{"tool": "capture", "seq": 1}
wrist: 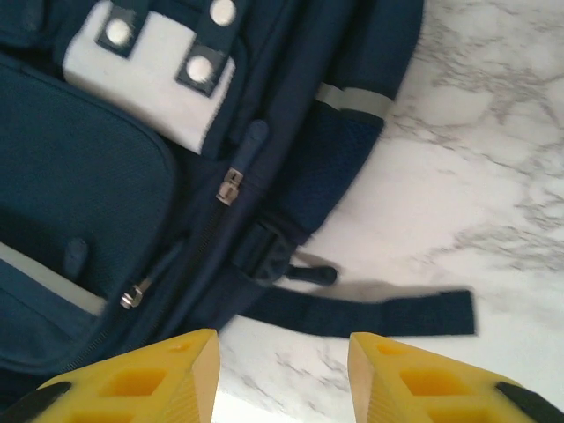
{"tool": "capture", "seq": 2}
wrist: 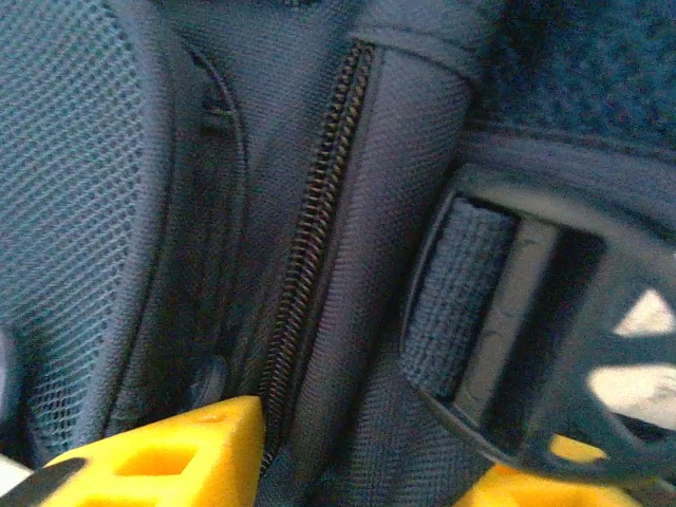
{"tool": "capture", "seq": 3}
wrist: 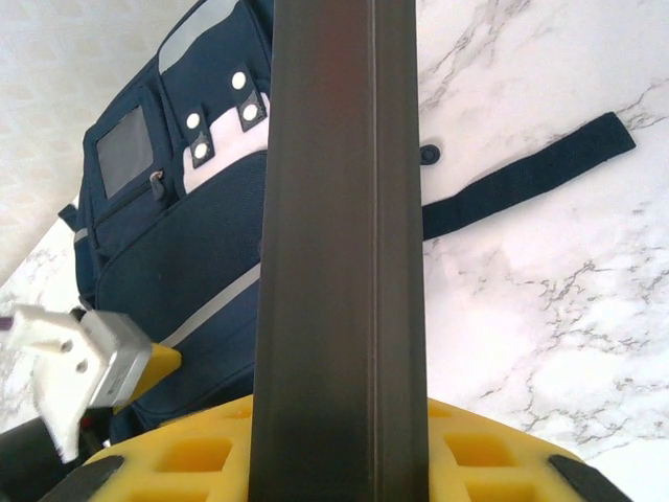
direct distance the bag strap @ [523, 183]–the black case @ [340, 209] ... 21.7 centimetres
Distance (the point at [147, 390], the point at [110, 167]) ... 25.0 centimetres
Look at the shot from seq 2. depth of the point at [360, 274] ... 7.4 centimetres
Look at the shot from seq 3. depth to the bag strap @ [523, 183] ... 24.8 centimetres
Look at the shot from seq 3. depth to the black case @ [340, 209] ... 6.6 centimetres
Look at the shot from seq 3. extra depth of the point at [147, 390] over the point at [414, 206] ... 25.7 centimetres
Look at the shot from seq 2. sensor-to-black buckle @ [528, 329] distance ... 6.0 centimetres
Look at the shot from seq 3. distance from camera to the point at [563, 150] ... 23.8 centimetres
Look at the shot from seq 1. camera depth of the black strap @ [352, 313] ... 20.4 centimetres
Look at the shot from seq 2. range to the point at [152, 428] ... 7.3 centimetres
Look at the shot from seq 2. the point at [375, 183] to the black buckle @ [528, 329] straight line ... 3.3 centimetres
